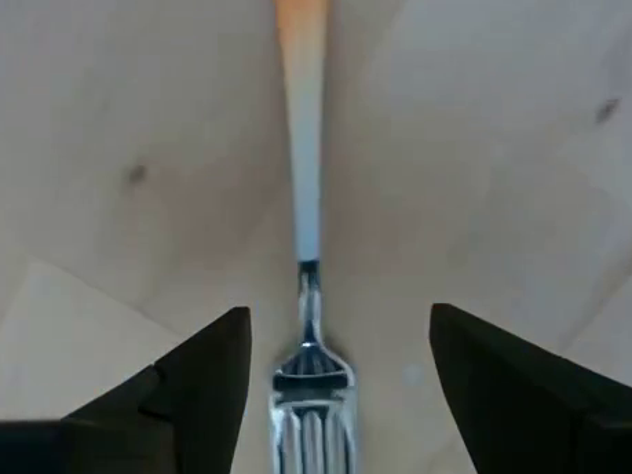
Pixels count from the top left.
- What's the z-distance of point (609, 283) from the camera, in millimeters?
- Roughly 123 millimeters from the viewpoint.
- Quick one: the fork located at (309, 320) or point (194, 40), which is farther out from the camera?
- The fork located at (309, 320) is further away.
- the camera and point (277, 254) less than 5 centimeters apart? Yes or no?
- No.
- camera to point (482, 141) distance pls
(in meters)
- It's about 0.111 meters away.
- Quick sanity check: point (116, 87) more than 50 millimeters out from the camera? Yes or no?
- Yes.
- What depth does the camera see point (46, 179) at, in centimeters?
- Depth: 11.1 centimeters.
